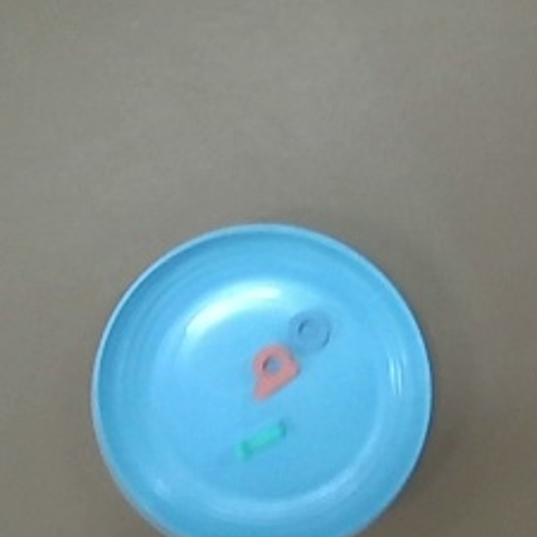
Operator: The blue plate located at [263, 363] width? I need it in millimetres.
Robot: 198 millimetres wide.
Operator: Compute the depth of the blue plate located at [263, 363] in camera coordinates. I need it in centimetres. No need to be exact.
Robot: Somewhere near 56 centimetres.
